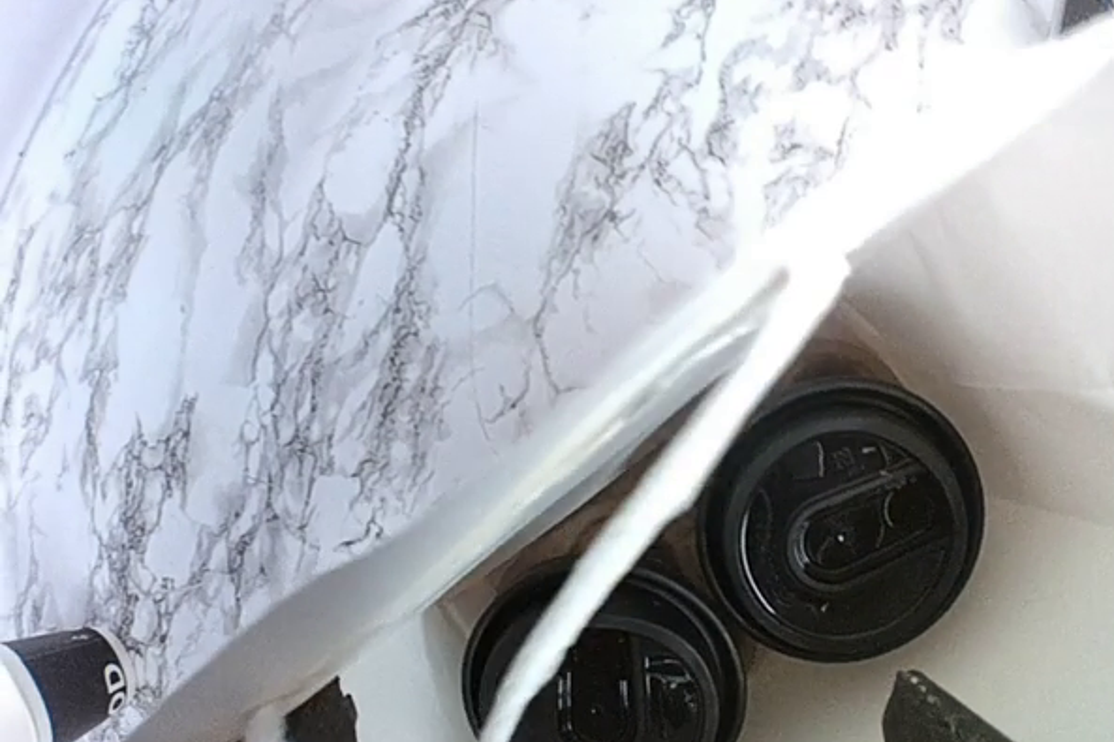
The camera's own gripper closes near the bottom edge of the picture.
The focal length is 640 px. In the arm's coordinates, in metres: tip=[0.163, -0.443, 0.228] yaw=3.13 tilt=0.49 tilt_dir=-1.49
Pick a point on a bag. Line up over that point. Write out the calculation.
Bag: at (1017, 239)
Spot straight below the gripper: (642, 525)
Gap right in the picture: about 0.212 m
Gap up in the picture: about 0.145 m
Picture right, in the arm's axes = (cos(yaw), sin(yaw)) = (cos(3.13), sin(3.13)) = (-1.000, 0.012)
Picture up, in the arm's axes = (-sin(yaw), cos(yaw)) = (-0.012, -1.000)
Move = gap right * picture right + gap up * picture up = 0.212 * (-1.000, 0.012) + 0.145 * (-0.012, -1.000) = (-0.214, -0.142) m
Goal = tip + move = (0.163, -0.443) + (-0.214, -0.142) = (-0.051, -0.585) m
Distance to move = sqrt((-0.214)^2 + (-0.142)^2) = 0.257 m
Already lined up (within 0.02 m)? 0.257 >= 0.02, so no
